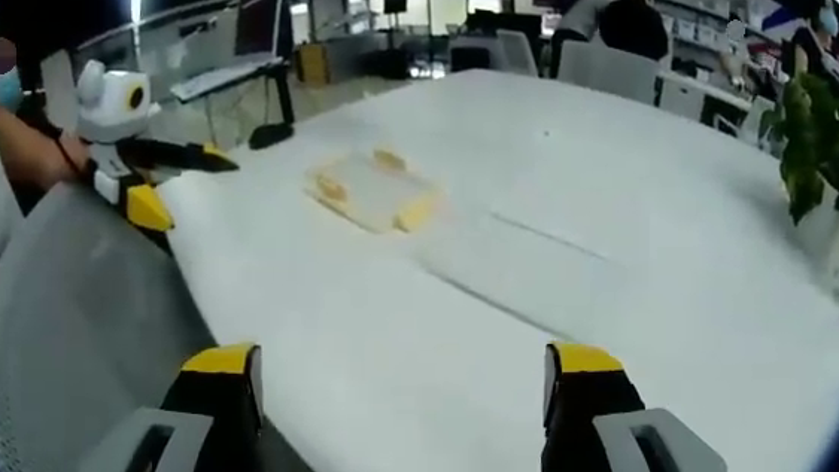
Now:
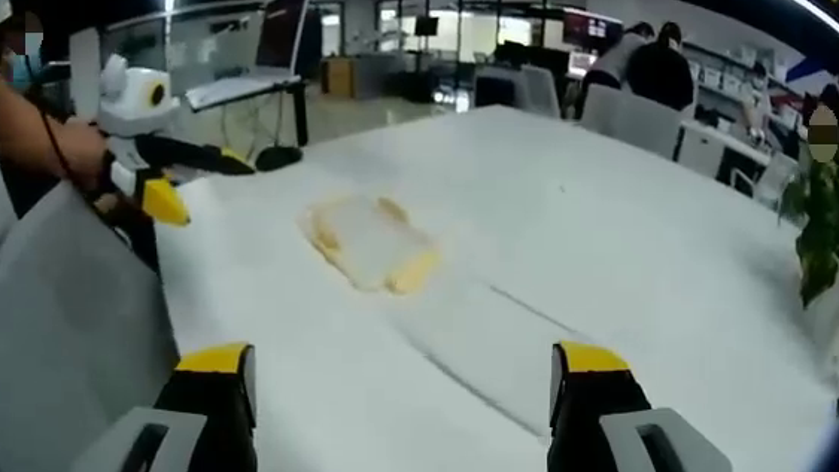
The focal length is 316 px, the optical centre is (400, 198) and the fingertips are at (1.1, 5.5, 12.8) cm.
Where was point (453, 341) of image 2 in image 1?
[467, 265]
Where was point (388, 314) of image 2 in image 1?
[400, 249]
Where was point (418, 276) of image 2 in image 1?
[424, 215]
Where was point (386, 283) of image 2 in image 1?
[395, 224]
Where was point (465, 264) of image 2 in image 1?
[467, 200]
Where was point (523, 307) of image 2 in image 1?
[530, 231]
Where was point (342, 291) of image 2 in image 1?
[352, 235]
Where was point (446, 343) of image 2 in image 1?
[461, 267]
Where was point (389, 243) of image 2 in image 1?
[392, 191]
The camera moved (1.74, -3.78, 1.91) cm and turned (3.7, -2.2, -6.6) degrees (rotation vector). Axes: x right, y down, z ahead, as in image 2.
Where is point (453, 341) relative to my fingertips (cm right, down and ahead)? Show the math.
Same point in image 1: (467, 265)
Lens distortion: too large to triangulate
Estimated depth ≈ 25.1 cm
Right of the camera ≈ 4.6 cm
Down from the camera ≈ 12.4 cm
From the fingertips = (right, down, depth) − fingertips = (4.6, 12.4, 25.1) − (1.1, 5.5, 12.8) = (3.5, 6.9, 12.3) cm
Between the fingers? no
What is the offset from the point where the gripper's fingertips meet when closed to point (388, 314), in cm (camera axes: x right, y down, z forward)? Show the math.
Same point in image 1: (400, 249)
Lens distortion: too large to triangulate
Estimated depth ≈ 27.8 cm
Right of the camera ≈ -1.1 cm
Down from the camera ≈ 10.7 cm
From the fingertips = (right, down, depth) − fingertips = (-1.1, 10.7, 27.8) − (1.1, 5.5, 12.8) = (-2.2, 5.2, 15.0) cm
Between the fingers? no
